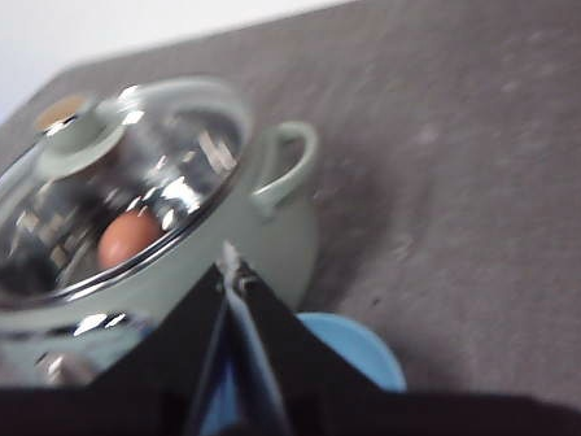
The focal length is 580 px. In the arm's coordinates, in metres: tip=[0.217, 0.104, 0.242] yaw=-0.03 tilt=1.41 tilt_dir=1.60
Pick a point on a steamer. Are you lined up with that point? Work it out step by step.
Steamer: pixel (195, 242)
Spot straight below the gripper: below the image
Error right in the image ~ -0.060 m
Error up in the image ~ 0.160 m
Image right, in the arm's axes = (cos(yaw), sin(yaw)) = (cos(-0.03), sin(-0.03)) = (1.000, -0.030)
Image up, in the arm's axes = (-sin(yaw), cos(yaw)) = (0.030, 1.000)
Move = error right * image right + error up * image up = -0.060 * (1.000, -0.030) + 0.160 * (0.030, 1.000) = (-0.055, 0.162) m
New position = tip + move = (0.217, 0.104) + (-0.055, 0.162) = (0.162, 0.266) m
Length of the move = sqrt((-0.055)**2 + 0.162**2) = 0.171 m
Lined up (within 0.02 m)? 0.171 >= 0.02, so no
